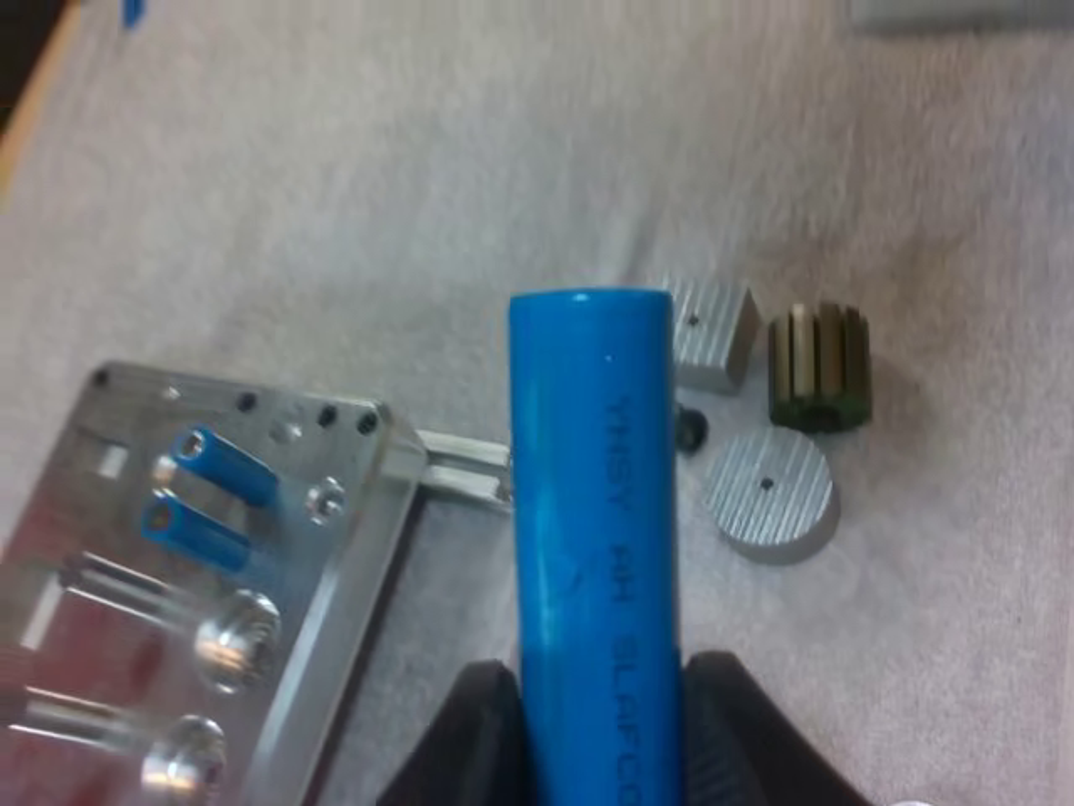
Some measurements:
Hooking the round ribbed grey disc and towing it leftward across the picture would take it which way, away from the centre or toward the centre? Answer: Toward the centre
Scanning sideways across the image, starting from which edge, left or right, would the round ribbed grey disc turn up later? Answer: Left
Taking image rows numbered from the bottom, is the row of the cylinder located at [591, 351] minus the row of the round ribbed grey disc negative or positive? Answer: Positive
